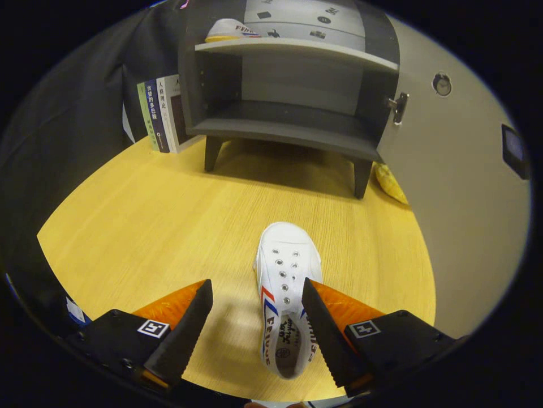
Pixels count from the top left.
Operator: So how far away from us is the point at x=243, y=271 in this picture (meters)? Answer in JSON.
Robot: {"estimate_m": 0.226}
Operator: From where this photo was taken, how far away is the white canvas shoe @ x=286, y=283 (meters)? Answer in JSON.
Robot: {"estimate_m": 0.176}
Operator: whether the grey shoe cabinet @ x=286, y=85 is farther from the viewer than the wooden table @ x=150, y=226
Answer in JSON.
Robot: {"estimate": true}
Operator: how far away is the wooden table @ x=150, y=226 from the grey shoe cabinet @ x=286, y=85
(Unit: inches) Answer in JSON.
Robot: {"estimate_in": 21.2}
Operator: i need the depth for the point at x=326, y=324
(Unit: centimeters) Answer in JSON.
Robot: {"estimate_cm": 8.1}
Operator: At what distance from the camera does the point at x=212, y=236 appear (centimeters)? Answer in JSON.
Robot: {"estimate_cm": 26.1}
